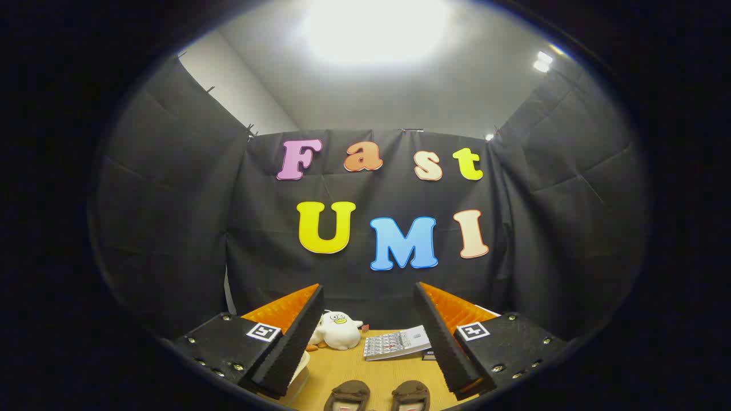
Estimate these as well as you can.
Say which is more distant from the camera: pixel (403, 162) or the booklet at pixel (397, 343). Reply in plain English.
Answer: Of pixel (403, 162) and the booklet at pixel (397, 343), the more distant from the viewpoint is pixel (403, 162).
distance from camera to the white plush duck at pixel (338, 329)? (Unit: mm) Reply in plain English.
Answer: In camera coordinates, the white plush duck at pixel (338, 329) has a depth of 535 mm.
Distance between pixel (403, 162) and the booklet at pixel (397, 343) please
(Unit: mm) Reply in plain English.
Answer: The 3D distance between pixel (403, 162) and the booklet at pixel (397, 343) comes to 1037 mm.
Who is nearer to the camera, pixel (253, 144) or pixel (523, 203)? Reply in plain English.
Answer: Between pixel (253, 144) and pixel (523, 203), the one more in the foreground is pixel (523, 203).
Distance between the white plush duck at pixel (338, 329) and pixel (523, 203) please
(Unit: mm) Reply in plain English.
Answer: The vector from the white plush duck at pixel (338, 329) to pixel (523, 203) has a length of 1138 mm.
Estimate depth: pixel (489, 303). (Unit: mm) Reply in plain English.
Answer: Pixel (489, 303) is at a depth of 794 mm.
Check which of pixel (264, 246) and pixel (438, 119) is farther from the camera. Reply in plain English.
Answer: Between pixel (438, 119) and pixel (264, 246), the one that lies farther from the camera is pixel (438, 119).
